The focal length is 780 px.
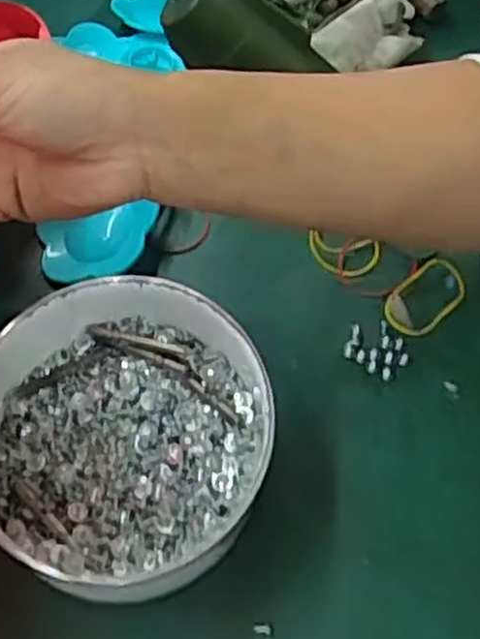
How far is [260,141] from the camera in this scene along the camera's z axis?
0.31 m

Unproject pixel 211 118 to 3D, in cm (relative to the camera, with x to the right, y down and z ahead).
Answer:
(-1.1, -8.1, 30.5)

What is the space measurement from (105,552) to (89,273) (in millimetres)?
164

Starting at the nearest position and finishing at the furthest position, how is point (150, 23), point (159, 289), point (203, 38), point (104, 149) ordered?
point (104, 149)
point (203, 38)
point (159, 289)
point (150, 23)

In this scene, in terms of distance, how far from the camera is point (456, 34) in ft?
1.93

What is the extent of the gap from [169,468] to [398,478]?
0.373 feet

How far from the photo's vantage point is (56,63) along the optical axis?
0.959ft

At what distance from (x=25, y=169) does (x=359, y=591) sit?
9.59 inches

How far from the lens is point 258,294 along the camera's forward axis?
1.555ft

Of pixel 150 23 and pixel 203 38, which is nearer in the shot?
pixel 203 38

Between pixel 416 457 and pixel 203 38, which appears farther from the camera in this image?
pixel 416 457

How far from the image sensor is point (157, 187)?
0.32 metres

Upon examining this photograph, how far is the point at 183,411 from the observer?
0.41 meters

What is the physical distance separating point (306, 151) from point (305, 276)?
0.530 ft

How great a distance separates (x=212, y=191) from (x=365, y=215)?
70 mm

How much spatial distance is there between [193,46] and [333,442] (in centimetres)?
21.3

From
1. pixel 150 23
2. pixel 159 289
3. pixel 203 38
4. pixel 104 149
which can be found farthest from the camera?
pixel 150 23

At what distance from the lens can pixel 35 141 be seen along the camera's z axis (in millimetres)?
299

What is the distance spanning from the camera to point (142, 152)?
1.001 ft

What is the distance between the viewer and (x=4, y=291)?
0.46 meters

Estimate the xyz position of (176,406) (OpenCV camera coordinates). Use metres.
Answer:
(-0.033, 0.042, 0.414)

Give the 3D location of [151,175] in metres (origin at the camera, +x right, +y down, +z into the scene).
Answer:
(-0.037, -0.060, 0.314)
